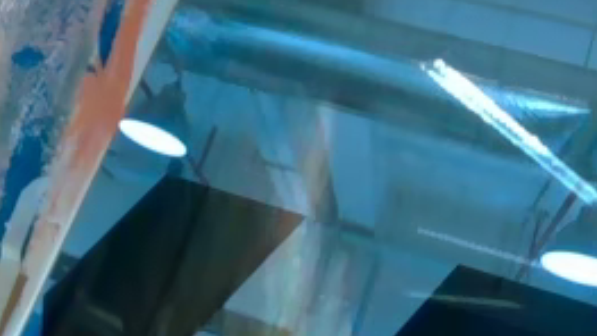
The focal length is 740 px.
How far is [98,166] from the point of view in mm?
1064

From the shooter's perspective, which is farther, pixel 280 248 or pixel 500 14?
pixel 500 14

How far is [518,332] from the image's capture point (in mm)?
923

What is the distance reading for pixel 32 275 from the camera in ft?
3.183

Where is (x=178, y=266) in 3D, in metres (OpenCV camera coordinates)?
(-0.162, 0.133, 1.005)

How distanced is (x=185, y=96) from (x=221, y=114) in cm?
6.5

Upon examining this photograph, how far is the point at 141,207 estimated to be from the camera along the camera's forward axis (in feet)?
3.423

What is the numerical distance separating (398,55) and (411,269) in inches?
12.72

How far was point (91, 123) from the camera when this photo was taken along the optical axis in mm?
1018

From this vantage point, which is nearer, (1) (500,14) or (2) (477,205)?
(2) (477,205)

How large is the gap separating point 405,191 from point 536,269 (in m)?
0.199

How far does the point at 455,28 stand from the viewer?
1.101 meters

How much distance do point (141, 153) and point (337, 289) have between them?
0.346m

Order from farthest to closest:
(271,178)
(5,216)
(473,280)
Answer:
(271,178)
(473,280)
(5,216)

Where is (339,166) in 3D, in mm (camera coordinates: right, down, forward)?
(57, -2, 1034)

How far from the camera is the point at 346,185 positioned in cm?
102.3

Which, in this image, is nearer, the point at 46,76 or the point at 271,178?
the point at 46,76

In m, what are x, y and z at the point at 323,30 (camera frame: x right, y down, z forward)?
(0.038, -0.209, 1.120)

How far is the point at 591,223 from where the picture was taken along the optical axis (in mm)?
968

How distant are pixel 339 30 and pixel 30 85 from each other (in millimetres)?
468

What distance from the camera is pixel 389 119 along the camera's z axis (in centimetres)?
105.4

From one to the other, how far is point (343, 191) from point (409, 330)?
8.16 inches

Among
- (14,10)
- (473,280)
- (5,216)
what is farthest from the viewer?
(473,280)
